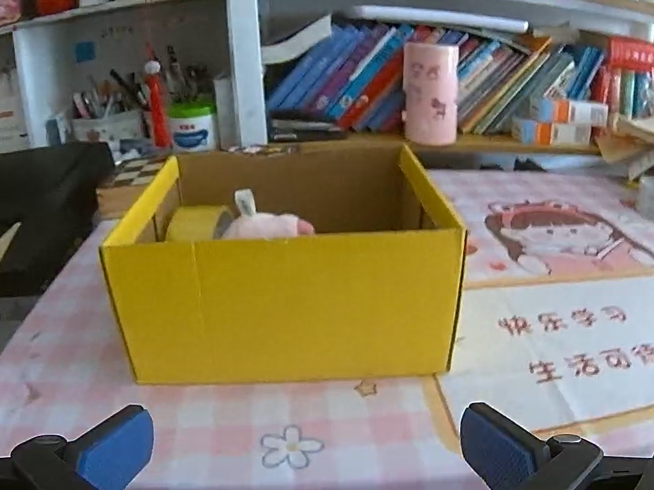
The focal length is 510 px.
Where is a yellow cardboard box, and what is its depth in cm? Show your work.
Pixel: (287, 293)
Edge pixels: (103, 270), (462, 256)
Apparent span = √((462 − 103)² + (270 − 256)²) = 359 px
Physical span ≈ 23.0 cm
Distance from the camera = focal length × physical span / apparent span = 510 × 23.0 / 359 = 32.7 cm
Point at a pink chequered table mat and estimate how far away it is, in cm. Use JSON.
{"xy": [239, 430], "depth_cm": 32.3}
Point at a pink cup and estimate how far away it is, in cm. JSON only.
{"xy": [432, 94], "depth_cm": 72.7}
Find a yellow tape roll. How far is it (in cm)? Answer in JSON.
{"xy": [198, 224], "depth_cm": 42.9}
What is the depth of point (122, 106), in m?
0.874
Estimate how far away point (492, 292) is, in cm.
45.8
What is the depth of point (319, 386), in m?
0.359
